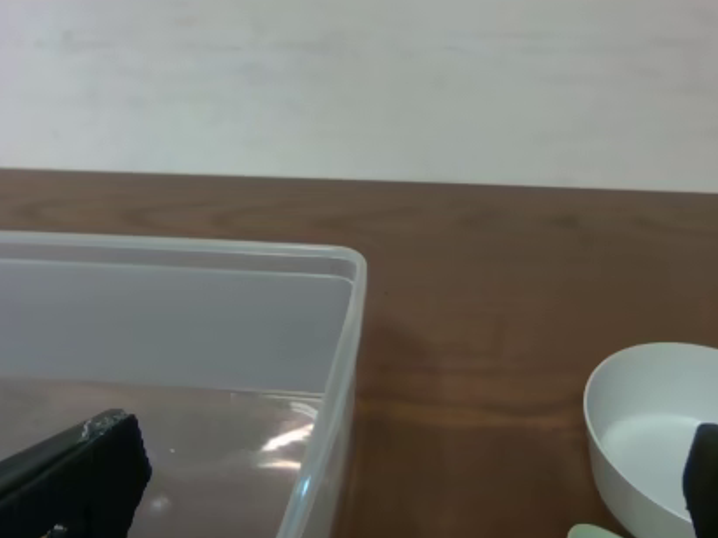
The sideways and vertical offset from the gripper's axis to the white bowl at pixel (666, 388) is 143 mm right and 126 mm down.
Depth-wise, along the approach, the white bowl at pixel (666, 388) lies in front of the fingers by 186 mm.
